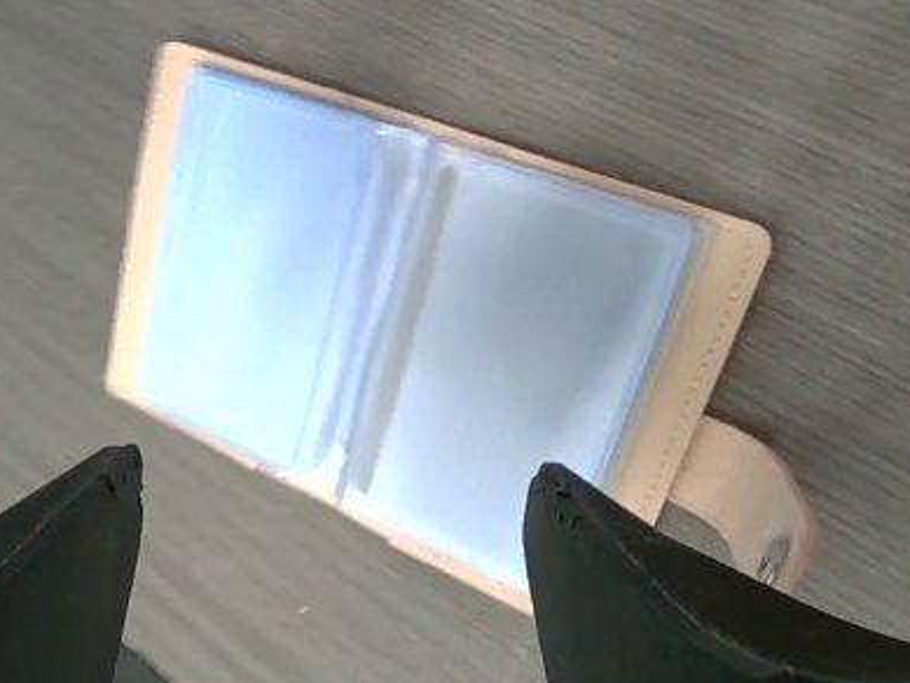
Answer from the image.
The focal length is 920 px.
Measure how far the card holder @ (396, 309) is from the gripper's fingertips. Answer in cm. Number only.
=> 8.0
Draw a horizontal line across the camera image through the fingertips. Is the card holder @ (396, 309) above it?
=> yes
